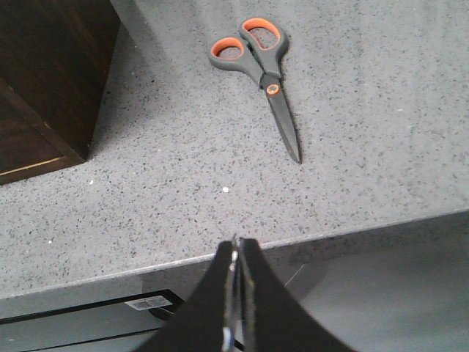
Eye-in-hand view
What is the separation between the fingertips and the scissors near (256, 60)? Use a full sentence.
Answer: The gap between the jaw tips and the scissors near (256, 60) is about 274 mm.
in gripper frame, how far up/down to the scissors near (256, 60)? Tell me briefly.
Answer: The gripper should go 46 mm up.
